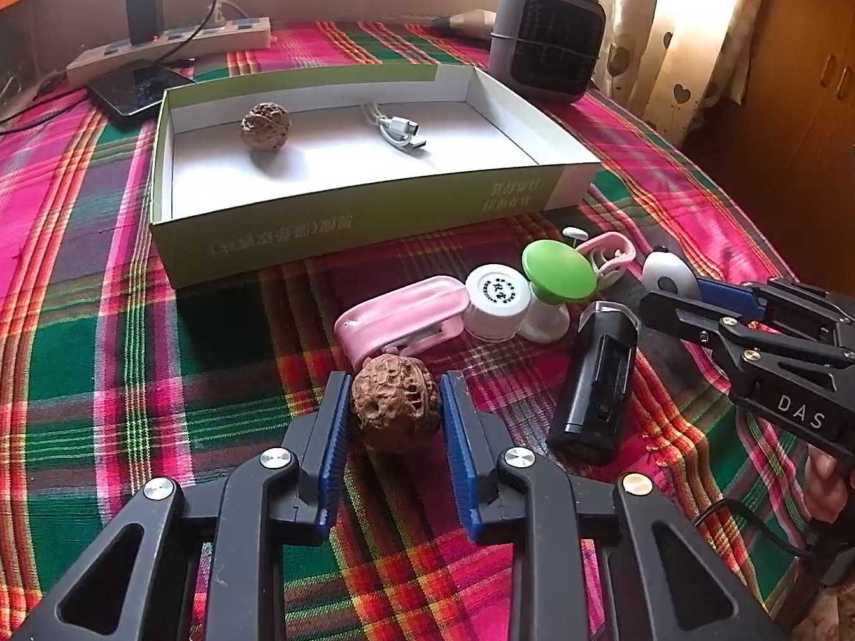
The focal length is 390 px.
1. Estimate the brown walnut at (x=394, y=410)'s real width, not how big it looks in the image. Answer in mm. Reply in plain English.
I'd say 26 mm.
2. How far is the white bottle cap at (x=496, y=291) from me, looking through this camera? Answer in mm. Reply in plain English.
Approximately 149 mm.
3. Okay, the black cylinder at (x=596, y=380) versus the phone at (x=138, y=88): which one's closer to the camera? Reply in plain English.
Going with the black cylinder.
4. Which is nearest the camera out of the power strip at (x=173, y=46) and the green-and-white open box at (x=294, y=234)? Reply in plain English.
The green-and-white open box is in front.
